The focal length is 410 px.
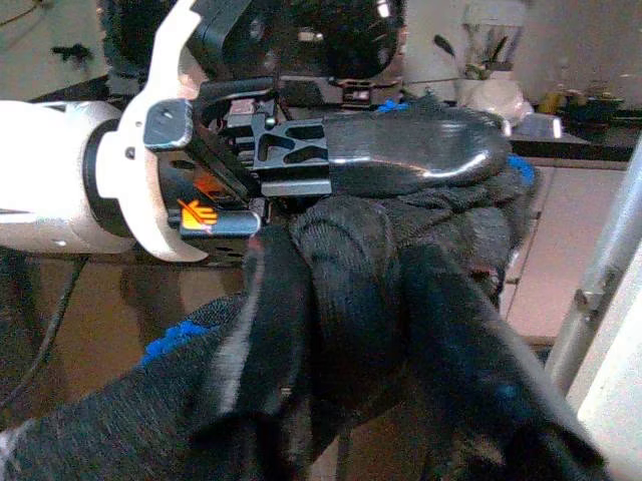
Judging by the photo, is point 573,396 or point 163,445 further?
point 573,396

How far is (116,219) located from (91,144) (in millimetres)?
29

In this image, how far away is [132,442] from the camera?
64 mm

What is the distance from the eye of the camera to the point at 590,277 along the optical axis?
1.172ft

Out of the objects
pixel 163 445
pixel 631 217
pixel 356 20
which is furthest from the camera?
pixel 356 20

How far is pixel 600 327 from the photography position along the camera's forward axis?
1.134 feet

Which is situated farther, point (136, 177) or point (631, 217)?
point (631, 217)

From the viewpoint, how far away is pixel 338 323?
0.237ft

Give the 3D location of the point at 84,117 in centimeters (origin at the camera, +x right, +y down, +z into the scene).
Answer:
(-8.7, -4.3, 15.1)

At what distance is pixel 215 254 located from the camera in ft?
0.501

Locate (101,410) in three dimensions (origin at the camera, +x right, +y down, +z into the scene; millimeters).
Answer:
(-36, 30, 68)

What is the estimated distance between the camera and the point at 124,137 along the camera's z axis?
0.436ft

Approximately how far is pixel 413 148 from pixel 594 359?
1.153ft

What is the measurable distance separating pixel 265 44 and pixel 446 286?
5.31 inches

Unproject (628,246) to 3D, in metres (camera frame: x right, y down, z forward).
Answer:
(0.247, 0.011, 0.321)

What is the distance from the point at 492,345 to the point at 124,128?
0.126 meters

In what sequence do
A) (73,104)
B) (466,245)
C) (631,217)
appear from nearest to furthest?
1. (466,245)
2. (73,104)
3. (631,217)

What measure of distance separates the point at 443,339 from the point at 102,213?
0.135 metres

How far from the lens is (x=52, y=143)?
0.145 metres

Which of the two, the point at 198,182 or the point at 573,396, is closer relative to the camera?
the point at 198,182

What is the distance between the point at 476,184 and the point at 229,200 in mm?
75

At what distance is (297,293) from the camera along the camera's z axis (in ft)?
0.239

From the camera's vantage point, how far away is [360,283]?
0.243ft
